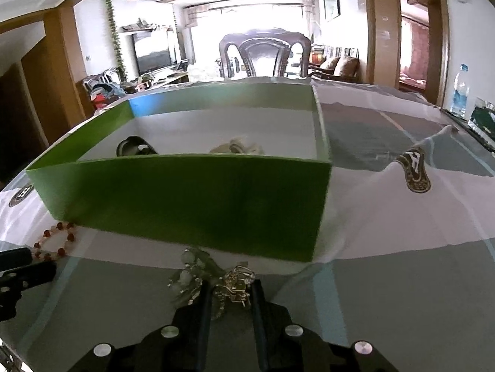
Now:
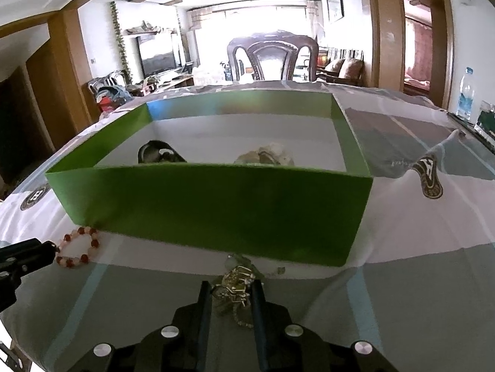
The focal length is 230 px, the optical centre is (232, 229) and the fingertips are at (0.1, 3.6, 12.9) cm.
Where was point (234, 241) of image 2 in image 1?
[199, 234]
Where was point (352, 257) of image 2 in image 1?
[319, 251]
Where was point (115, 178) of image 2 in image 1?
[93, 173]
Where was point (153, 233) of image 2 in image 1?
[122, 228]
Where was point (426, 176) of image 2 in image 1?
[411, 169]
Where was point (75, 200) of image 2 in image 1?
[56, 195]
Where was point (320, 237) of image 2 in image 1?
[279, 230]
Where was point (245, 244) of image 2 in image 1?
[209, 237]
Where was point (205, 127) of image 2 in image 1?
[185, 122]
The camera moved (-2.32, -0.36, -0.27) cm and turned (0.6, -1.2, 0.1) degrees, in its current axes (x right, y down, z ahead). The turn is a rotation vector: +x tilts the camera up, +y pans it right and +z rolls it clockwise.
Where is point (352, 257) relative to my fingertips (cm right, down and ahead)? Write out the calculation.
Match in image 1: (319, 251)
Lens distortion: too large to triangulate
Estimated depth ≈ 15.2 cm
Right of the camera ≈ 8.8 cm
Down from the camera ≈ 2.0 cm
Offset = (right, down, depth) - fingertips = (8.8, 2.0, 15.2) - (0.1, 3.6, 12.9) = (8.7, -1.6, 2.3) cm
Would the fingertips close on that exact spot? no
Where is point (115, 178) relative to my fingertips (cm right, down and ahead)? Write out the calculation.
Match in image 1: (93, 173)
Lens distortion: too large to triangulate
Estimated depth ≈ 14.4 cm
Right of the camera ≈ -8.2 cm
Down from the camera ≈ -3.6 cm
Offset = (right, down, depth) - fingertips = (-8.2, -3.6, 14.4) - (0.1, 3.6, 12.9) = (-8.3, -7.2, 1.5) cm
Would the fingertips close on that exact spot? no
